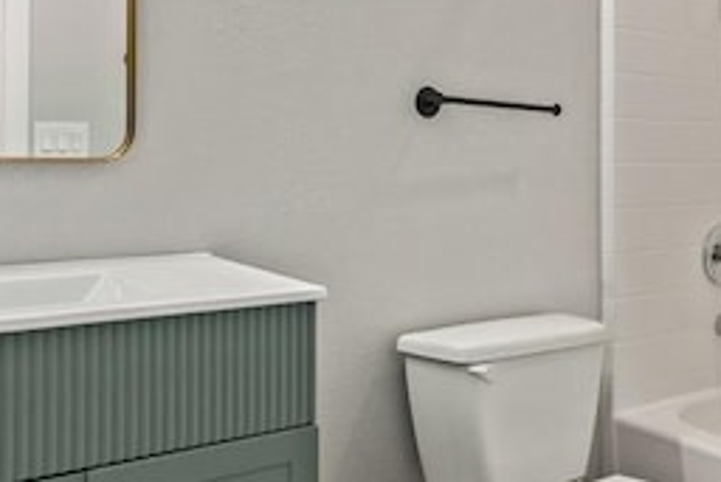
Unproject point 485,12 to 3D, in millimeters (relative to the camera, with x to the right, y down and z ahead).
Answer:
(289, -526, 1971)

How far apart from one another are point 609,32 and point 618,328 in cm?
74

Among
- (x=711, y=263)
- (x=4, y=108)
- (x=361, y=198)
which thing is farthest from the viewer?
(x=711, y=263)

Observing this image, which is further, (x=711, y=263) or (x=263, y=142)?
(x=711, y=263)

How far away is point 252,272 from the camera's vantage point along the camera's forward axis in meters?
1.49

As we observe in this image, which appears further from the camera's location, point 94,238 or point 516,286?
point 516,286

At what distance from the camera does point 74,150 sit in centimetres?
156

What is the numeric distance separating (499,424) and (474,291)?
1.13 ft

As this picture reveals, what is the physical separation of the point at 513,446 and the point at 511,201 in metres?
0.57

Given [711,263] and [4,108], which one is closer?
[4,108]

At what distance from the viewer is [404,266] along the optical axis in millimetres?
1924

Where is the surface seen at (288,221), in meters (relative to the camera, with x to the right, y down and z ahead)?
(-0.14, -0.04, 1.77)

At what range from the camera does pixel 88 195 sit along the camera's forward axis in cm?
159

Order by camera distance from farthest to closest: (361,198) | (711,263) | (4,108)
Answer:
(711,263), (361,198), (4,108)

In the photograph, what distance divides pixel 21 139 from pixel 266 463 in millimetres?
688

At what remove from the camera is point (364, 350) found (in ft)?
6.20

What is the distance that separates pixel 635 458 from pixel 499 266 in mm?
580

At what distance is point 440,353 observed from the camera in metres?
1.78

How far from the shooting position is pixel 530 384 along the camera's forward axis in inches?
71.5

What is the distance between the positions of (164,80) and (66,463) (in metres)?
0.73

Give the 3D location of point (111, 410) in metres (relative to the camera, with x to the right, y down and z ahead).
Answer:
(-0.32, 0.22, 1.21)

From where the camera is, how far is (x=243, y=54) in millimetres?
1694

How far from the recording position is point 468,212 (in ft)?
6.56
